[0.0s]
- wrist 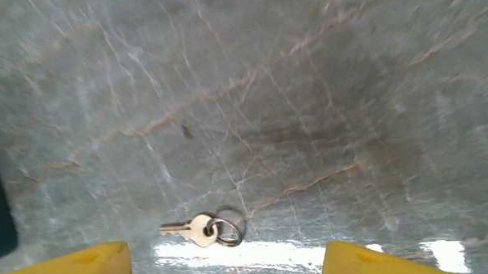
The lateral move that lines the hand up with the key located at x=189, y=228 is 0.017 m to the left.
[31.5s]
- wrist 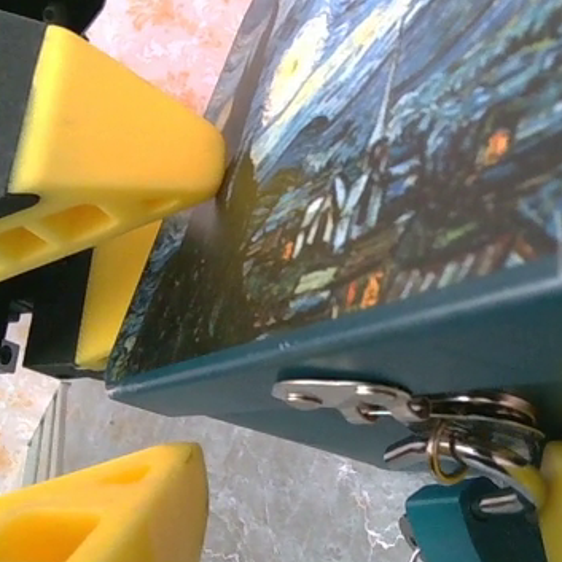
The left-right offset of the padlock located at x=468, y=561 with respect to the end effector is 0.015 m to the right.
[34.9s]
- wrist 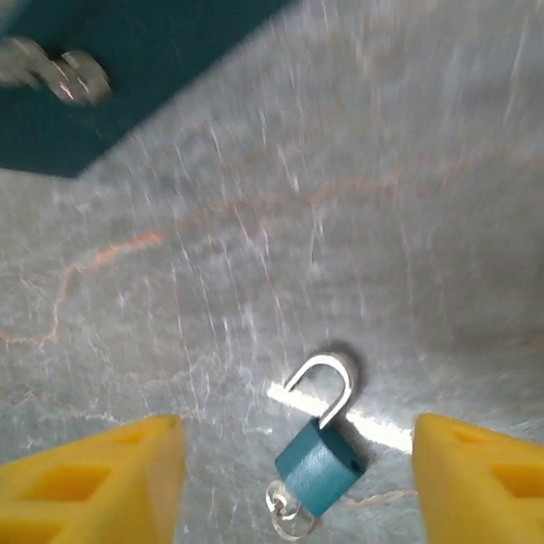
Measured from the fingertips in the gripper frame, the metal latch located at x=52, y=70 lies 0.086 m to the left, 0.067 m up and 0.100 m forward.
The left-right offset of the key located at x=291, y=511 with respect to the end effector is 0.002 m to the left.
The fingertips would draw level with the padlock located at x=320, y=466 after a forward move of 0.033 m.
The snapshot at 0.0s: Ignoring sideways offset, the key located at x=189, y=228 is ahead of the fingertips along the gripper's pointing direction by 0.044 m.
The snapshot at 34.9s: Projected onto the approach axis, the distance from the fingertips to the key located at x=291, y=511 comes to 0.039 m.
